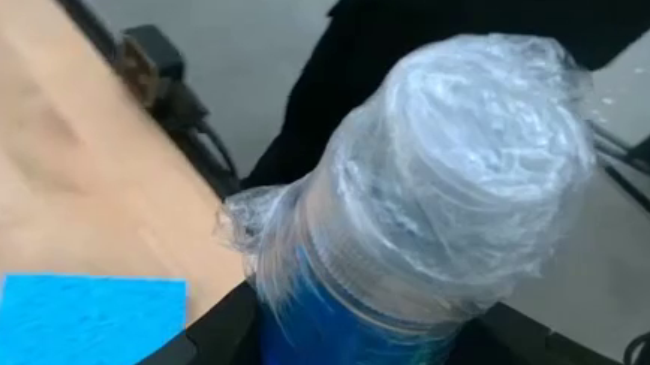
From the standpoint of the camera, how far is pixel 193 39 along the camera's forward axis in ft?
5.365

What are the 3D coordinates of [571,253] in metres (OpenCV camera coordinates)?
(0.849, 0.247, 1.680)

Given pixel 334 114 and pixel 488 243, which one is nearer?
pixel 488 243

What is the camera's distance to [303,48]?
180.3cm

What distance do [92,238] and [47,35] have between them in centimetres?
19.2

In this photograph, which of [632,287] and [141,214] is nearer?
[141,214]

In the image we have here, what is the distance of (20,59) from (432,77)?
1.323 feet

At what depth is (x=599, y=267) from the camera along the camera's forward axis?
1.692 meters

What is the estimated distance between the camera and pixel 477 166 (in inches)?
2.48

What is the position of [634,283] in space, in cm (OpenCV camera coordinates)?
(108.4, 35.6, 170.3)

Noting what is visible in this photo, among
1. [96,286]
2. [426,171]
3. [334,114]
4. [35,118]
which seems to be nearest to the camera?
[426,171]

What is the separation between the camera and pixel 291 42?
1.796 metres

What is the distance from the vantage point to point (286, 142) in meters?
1.182

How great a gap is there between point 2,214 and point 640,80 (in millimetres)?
2952

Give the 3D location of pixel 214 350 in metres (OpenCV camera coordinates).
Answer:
(-0.016, 0.024, 0.067)

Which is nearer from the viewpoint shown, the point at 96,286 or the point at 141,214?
the point at 96,286

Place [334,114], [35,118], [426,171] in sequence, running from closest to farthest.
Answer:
[426,171] < [35,118] < [334,114]

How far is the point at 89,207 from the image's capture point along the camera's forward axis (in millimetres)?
324

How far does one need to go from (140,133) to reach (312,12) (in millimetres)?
1694

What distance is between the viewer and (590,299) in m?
1.588

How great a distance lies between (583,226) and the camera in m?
1.779

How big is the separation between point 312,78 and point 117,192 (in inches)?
29.24

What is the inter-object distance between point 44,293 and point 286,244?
0.251m
